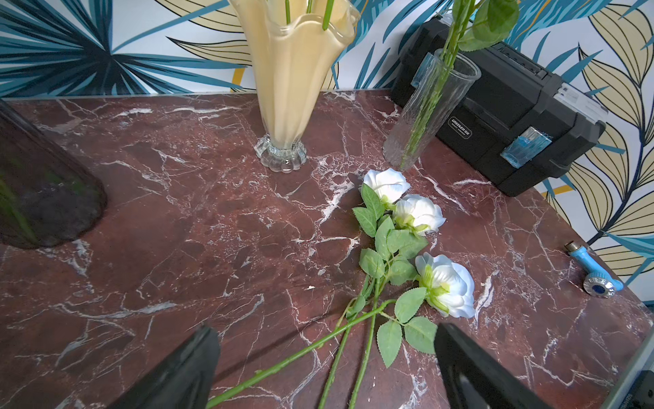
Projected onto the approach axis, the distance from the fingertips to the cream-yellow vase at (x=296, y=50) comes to 8.6 in.
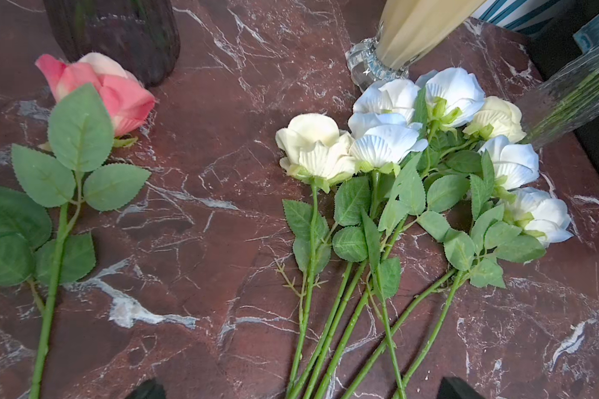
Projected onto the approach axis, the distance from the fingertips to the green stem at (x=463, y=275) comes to 8.5 in.
